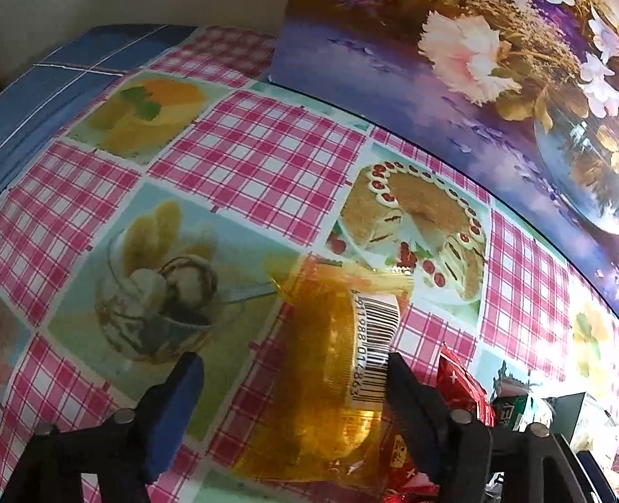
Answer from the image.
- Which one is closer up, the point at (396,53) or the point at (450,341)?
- the point at (450,341)
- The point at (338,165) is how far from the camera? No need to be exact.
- 21 centimeters
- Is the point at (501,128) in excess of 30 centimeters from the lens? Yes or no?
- no
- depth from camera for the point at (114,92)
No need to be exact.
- 22 centimeters
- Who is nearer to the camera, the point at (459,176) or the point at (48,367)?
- the point at (48,367)
